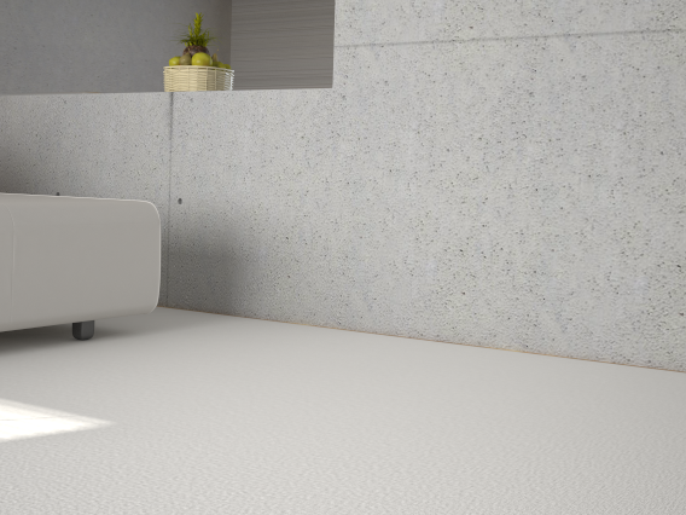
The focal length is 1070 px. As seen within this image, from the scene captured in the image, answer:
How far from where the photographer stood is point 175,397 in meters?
3.13

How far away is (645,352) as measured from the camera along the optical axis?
12.3 feet

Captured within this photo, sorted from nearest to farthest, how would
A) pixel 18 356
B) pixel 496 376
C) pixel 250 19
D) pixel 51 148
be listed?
pixel 496 376 → pixel 18 356 → pixel 51 148 → pixel 250 19

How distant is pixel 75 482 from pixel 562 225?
7.18 feet

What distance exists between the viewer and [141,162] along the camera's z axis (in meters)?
5.19

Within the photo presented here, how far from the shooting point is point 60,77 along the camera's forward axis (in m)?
8.74

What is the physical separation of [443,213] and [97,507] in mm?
2343

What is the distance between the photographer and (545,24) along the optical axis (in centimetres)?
390

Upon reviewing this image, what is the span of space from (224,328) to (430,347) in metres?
0.92

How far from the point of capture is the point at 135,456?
2.49m

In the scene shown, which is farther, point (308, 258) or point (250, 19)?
point (250, 19)

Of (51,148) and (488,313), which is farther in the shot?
(51,148)

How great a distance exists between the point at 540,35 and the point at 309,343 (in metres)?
1.46

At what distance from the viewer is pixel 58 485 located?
227 centimetres

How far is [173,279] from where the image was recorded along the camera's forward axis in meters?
5.10

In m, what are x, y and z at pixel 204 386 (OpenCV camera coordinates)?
(-0.41, 0.38, 3.29)

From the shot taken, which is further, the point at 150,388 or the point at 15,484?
the point at 150,388

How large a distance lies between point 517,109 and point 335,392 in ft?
4.59

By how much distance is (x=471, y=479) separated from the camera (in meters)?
2.33

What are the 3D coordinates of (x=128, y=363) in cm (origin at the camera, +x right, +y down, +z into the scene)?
(-71, 35, 365)

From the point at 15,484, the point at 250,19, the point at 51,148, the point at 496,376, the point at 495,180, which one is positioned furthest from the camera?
the point at 250,19

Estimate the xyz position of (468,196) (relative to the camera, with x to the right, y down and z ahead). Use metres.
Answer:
(0.49, -0.24, 4.13)

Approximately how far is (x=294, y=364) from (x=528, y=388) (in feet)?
2.70
